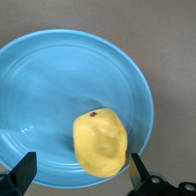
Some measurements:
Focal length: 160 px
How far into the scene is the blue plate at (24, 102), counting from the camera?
That's 18.3 cm.

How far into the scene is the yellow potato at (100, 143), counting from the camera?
That's 16.3 cm.

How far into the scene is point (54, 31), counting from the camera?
That's 14.4 cm.

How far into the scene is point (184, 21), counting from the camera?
That's 17.3 cm.

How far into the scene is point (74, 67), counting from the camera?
That's 17.3 cm.

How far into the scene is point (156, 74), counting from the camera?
That's 19.0 cm.

